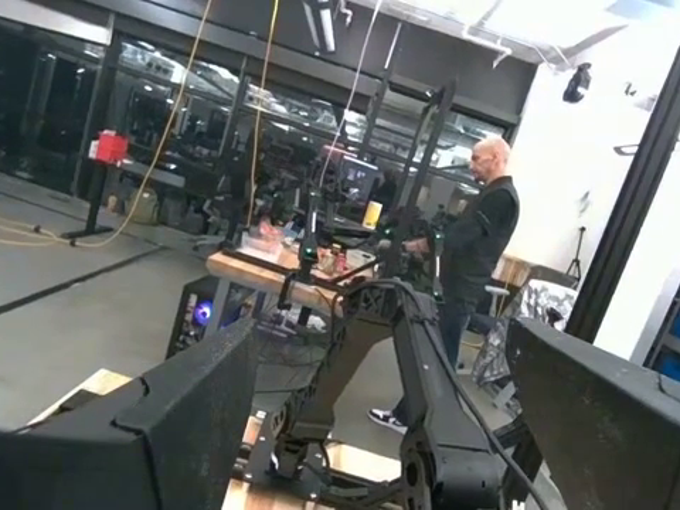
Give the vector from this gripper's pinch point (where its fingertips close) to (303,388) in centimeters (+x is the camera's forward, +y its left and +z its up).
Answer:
(62.1, 7.0, -19.3)

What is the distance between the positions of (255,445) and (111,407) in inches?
31.85

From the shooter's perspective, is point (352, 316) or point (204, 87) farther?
point (204, 87)

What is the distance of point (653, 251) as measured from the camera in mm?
3894

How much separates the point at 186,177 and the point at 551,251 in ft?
12.290

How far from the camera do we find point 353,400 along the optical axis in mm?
2985

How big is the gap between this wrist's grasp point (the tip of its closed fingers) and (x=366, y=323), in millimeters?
478

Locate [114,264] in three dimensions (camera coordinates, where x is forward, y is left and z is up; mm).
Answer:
(4064, 1991, -82)

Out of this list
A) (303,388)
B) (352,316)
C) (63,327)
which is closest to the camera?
(352,316)

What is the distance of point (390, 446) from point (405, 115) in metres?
3.304

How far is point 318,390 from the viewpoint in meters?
0.684

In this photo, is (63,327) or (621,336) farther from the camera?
(621,336)

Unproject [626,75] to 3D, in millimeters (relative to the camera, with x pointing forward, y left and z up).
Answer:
(4042, -2576, 1609)

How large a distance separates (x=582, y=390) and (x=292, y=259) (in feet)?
7.292

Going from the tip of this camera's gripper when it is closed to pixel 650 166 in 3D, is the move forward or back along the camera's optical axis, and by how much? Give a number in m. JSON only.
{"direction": "forward", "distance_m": 0.542}

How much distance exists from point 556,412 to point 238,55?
511.6cm

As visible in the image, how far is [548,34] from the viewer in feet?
13.072

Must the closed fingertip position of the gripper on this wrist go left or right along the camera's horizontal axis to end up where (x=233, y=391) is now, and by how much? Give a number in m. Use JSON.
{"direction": "left", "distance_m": 0.032}

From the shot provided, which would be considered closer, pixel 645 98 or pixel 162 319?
pixel 162 319

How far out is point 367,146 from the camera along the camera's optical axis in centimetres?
470.1

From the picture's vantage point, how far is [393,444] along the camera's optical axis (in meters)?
2.617

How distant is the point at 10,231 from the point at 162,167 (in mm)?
1405

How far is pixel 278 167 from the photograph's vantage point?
4.739 meters

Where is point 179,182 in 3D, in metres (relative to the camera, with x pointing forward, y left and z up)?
(4.561, 1.587, 0.721)

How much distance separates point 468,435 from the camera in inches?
15.58

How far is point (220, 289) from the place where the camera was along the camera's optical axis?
211.2 cm

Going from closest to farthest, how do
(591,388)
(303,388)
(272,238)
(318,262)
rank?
(591,388), (303,388), (318,262), (272,238)
